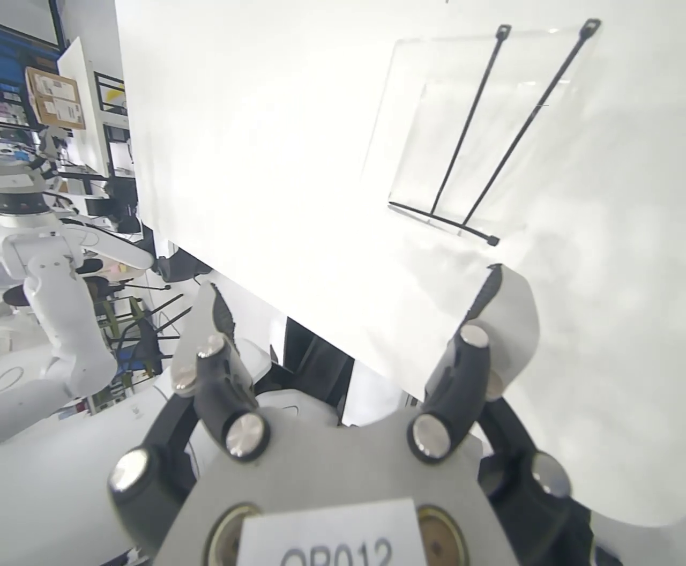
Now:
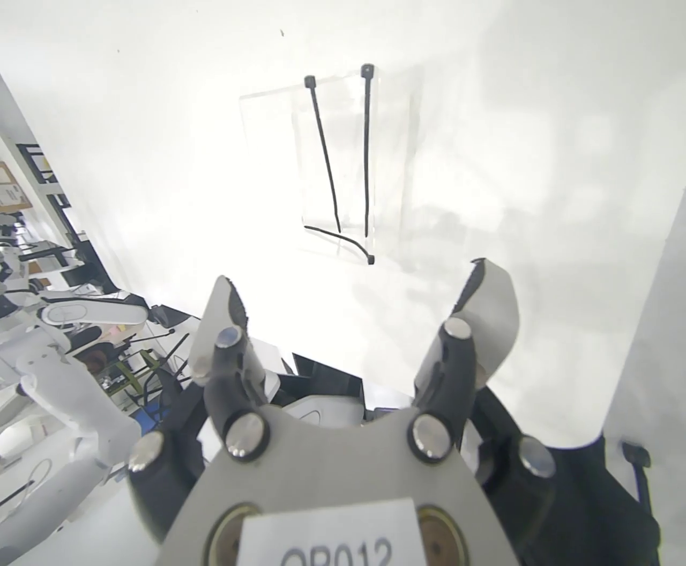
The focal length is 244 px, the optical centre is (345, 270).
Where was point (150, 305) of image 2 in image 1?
[158, 255]
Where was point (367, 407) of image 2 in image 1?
[343, 421]
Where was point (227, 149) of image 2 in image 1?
[330, 107]
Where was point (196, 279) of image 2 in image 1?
[236, 233]
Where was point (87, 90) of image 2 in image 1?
[199, 22]
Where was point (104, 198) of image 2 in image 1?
[170, 131]
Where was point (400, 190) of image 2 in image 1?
[525, 185]
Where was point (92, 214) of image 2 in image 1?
[150, 145]
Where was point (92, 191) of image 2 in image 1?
[159, 122]
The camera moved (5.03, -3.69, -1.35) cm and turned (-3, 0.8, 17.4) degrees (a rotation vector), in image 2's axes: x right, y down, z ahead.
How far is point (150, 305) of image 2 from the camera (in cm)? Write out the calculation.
In image 1: (158, 255)
Lens distortion: small
Corrected for the turn = (158, 255) rotated by (3, -0.8, -17.4) degrees = (155, 300)
Disparity in x = 155 − 150 = 5 px, too small to triangulate
Depth by eye ≈ 175.9 cm
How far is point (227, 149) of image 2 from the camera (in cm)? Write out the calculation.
In image 1: (330, 107)
Lens distortion: small
Corrected for the turn = (330, 107) rotated by (3, -0.8, -17.4) degrees = (274, 101)
Disparity in y = 101 − 149 = -48 px
Pixels from centre = 101 − 270 = -169 px
Depth = (focal length × move down − pixels from centre × move ahead) ÷ disparity = (244 × (-3.69) − (-169) × (-1.35)) ÷ (-48) = (-900.36 − 228.15) ÷ (-48) = -1128.51 ÷ (-48) = 23.5 cm
